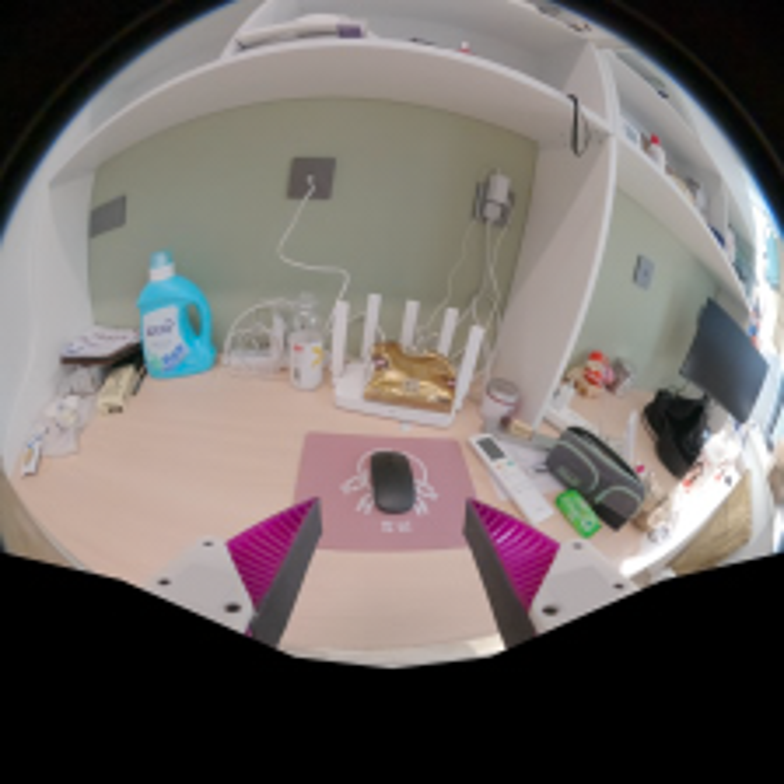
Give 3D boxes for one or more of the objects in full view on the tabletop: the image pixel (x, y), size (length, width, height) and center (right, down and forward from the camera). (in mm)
1. white remote control: [516, 484]; [187, 51, 23]; [187, 141, 451] mm

